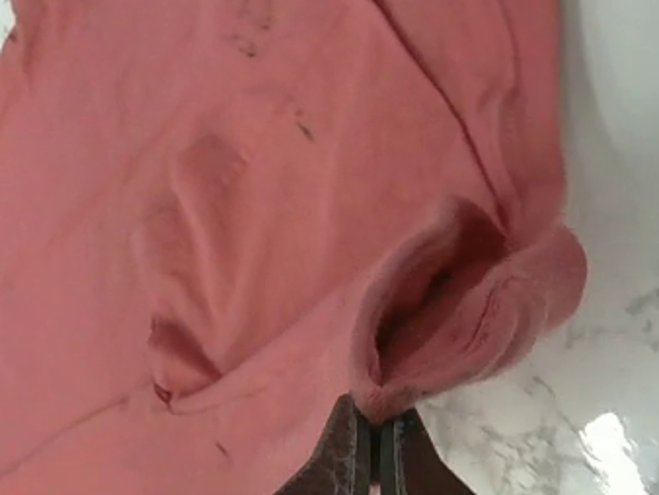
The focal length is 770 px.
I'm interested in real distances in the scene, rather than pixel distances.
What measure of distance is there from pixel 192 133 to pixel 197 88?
0.021 meters

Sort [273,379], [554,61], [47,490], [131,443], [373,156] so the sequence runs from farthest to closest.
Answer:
[47,490] > [131,443] > [273,379] > [373,156] > [554,61]

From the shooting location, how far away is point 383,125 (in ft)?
0.934

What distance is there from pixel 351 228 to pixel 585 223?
0.091m

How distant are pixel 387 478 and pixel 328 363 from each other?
0.194m

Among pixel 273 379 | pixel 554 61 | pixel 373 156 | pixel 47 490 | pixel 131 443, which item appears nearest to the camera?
pixel 554 61

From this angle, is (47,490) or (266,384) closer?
(266,384)

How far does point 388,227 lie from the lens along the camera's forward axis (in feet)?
0.931

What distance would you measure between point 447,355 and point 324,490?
0.059 meters

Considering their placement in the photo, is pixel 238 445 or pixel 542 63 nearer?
pixel 542 63

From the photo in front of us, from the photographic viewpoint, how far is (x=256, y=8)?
1.108 feet

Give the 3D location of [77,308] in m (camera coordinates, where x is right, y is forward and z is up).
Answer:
(-0.134, 0.414, -0.033)

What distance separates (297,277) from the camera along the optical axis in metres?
0.315

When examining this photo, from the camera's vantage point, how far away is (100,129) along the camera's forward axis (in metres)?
0.407

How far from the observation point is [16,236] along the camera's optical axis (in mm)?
457

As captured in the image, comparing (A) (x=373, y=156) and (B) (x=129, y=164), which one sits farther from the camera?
(B) (x=129, y=164)

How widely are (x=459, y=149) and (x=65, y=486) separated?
301 millimetres

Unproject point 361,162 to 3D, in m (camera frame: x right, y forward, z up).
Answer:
(0.013, 0.291, 0.032)

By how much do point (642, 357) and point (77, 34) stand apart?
335 millimetres

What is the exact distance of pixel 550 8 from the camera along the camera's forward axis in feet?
0.816

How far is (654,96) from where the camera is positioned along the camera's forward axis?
0.231 meters

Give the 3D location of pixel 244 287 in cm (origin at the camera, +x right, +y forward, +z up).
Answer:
(-3.6, 33.3, -1.8)

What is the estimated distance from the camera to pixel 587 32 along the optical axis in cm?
24.5
